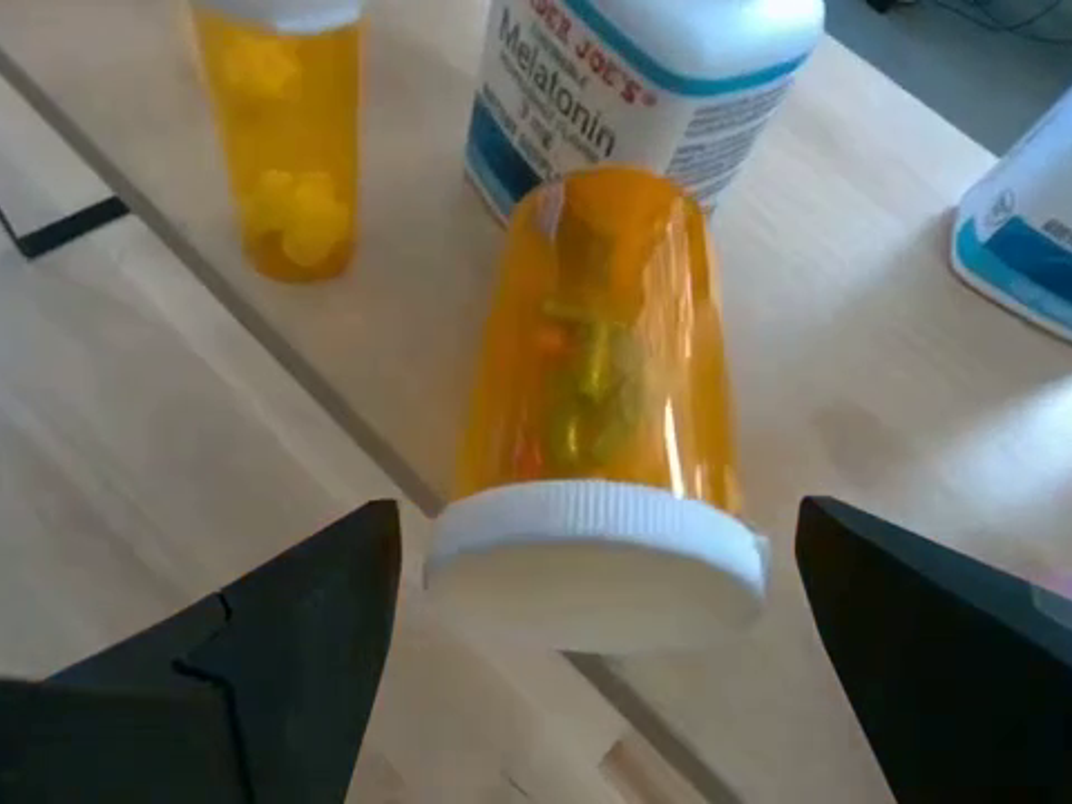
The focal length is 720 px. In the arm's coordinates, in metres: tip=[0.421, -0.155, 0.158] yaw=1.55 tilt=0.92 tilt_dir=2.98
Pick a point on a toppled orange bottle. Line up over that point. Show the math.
Toppled orange bottle: at (590, 358)
Going straight down, the gripper lands at: (611, 523)
Gap right in the picture: about -0.006 m
Gap up in the picture: about 0.017 m
Picture right, in the arm's axes = (cos(yaw), sin(yaw)) = (cos(1.55), sin(1.55)) = (0.021, 1.000)
Picture up, in the arm's axes = (-sin(yaw), cos(yaw)) = (-1.000, 0.021)
Move = gap right * picture right + gap up * picture up = -0.006 * (0.021, 1.000) + 0.017 * (-1.000, 0.021) = (-0.017, -0.006) m
Target = tip + move = (0.421, -0.155) + (-0.017, -0.006) = (0.404, -0.161) m
Length of the move = sqrt((-0.017)^2 + (-0.006)^2) = 0.018 m
Lined up before the move (within 0.02 m)? 0.018 < 0.02, so yes
